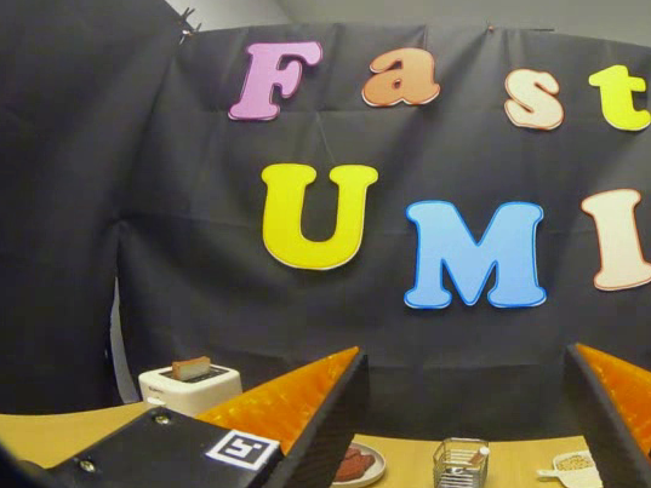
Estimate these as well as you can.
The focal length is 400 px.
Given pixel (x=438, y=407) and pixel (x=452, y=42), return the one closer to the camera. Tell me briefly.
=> Pixel (x=438, y=407).
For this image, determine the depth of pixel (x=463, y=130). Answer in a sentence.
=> That's 95.8 cm.
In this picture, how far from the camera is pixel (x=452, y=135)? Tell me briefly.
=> 96.8 cm, roughly.
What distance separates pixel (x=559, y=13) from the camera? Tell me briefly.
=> Roughly 199.5 cm from the viewpoint.
